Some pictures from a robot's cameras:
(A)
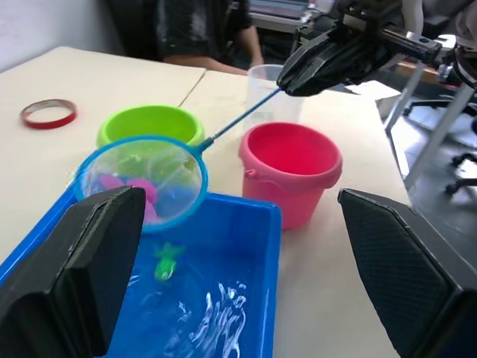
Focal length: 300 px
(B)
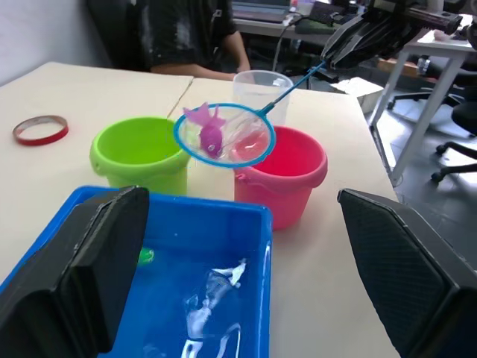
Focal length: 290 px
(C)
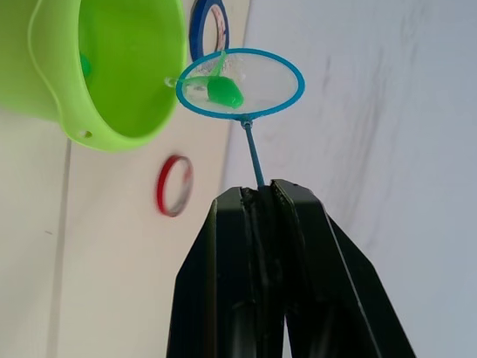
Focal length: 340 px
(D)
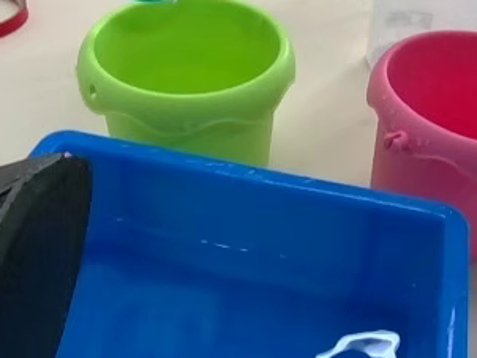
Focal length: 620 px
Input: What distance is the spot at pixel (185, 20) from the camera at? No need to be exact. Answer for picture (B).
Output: I'd estimate 86 cm.
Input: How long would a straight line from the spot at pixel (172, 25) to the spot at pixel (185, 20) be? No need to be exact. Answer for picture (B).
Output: About 5 cm, straight-line.
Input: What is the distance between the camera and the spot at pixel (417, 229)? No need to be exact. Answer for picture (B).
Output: The camera is 7 cm from the spot at pixel (417, 229).
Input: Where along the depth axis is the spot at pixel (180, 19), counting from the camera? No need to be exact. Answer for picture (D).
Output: Looks like 37 cm.
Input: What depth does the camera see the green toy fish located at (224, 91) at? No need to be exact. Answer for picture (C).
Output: It's roughly 20 cm from the lens.
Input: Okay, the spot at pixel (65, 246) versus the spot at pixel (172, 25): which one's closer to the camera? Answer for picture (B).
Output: The spot at pixel (65, 246) is the nearer one.
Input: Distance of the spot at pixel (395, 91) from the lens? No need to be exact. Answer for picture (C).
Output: It's roughly 57 cm from the lens.
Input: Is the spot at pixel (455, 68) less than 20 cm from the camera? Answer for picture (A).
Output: nope
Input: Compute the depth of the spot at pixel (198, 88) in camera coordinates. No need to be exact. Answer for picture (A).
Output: 67 cm.
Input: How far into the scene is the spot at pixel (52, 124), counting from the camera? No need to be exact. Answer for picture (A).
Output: Close to 49 cm.
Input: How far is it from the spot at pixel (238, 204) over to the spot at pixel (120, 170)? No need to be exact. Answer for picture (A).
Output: About 11 cm.
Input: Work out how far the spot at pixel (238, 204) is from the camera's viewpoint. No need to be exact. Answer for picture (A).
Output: That's 26 cm.
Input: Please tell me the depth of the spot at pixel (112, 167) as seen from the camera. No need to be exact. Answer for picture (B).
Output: Looks like 29 cm.
